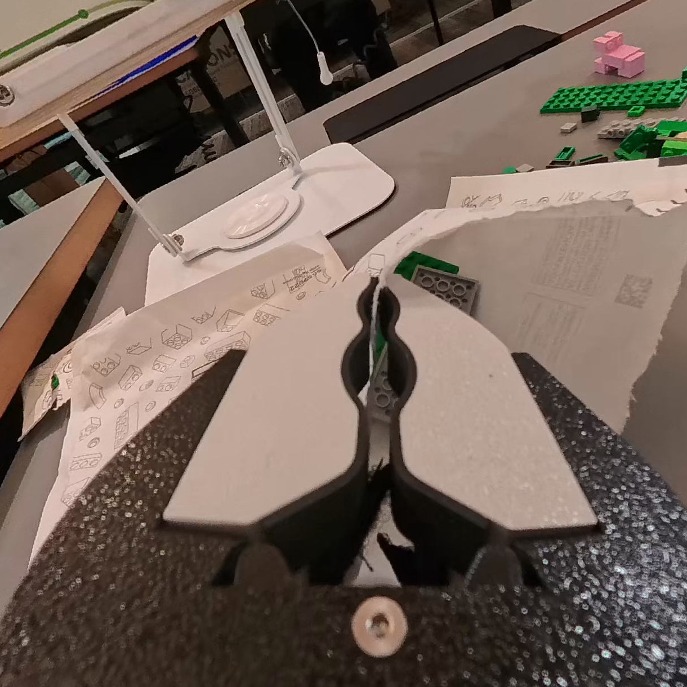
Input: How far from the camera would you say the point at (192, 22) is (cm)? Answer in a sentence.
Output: It's roughly 29.5 cm from the lens.
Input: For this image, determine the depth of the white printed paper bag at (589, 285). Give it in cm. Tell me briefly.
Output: Approximately 11.1 cm.
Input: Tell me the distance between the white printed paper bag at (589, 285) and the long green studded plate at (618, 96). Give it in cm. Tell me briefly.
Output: Around 28.0 cm, point to point.
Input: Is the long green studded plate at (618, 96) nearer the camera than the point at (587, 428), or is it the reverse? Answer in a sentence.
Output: The point at (587, 428) sits closer.
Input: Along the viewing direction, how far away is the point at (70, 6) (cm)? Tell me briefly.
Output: 25.8 cm.
